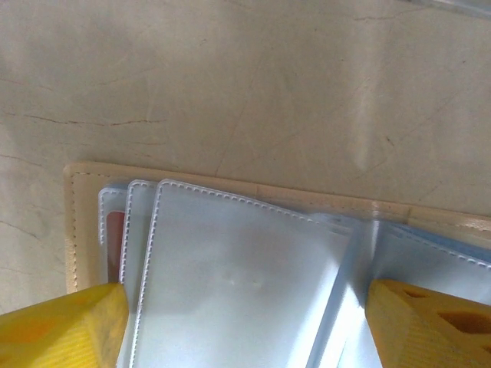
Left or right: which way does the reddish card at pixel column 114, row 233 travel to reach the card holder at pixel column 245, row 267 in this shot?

Right.

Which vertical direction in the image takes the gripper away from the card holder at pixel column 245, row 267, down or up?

Down.

